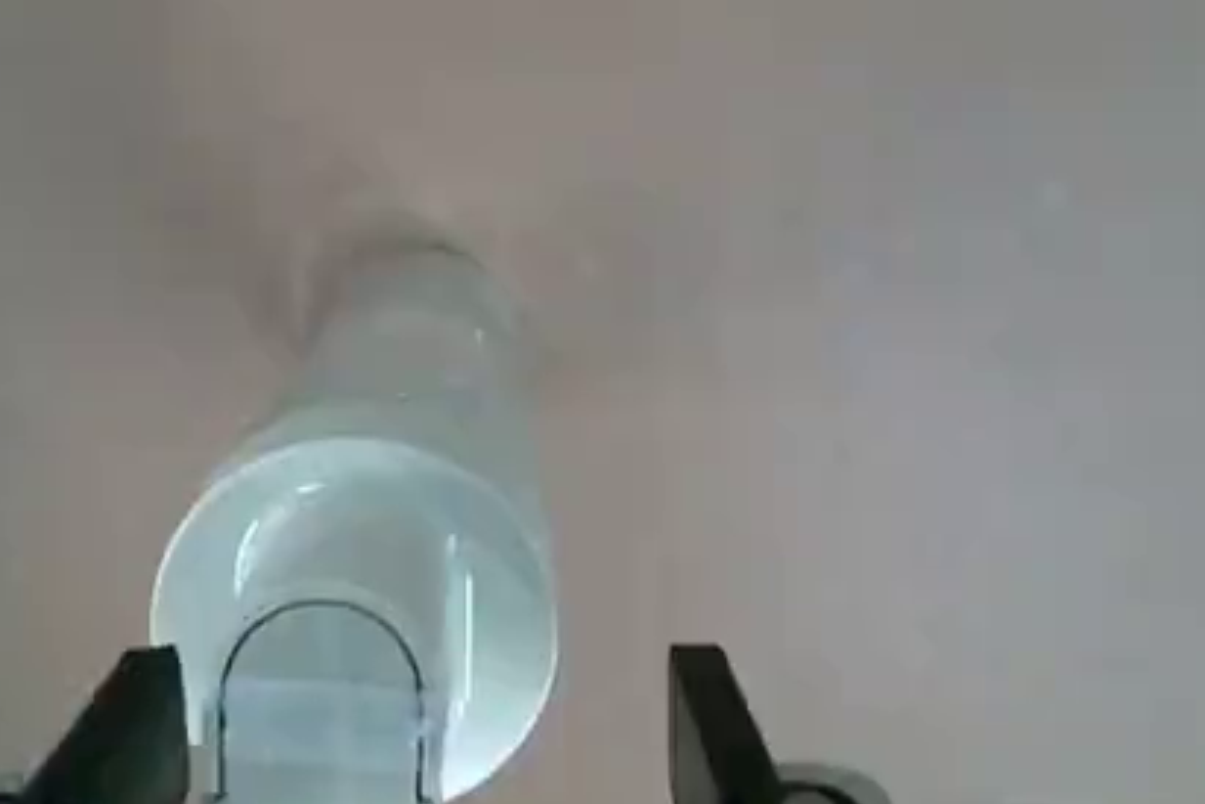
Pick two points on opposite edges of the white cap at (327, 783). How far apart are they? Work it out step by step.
Actual span ≈ 2.5 cm
Endpoints: (215, 783), (423, 783)
Apparent span = 423 − 215 = 208 px
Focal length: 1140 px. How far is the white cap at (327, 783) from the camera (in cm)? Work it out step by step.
Distance from the camera = focal length × actual span / apparent span = 1140 × 2.5 / 208 = 13.7 cm
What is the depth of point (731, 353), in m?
0.384
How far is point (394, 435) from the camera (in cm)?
17.4
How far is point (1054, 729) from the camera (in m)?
0.408
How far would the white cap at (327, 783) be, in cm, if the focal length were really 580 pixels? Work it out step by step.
Distance from the camera = focal length × actual span / apparent span = 580 × 2.5 / 208 = 7.0 cm
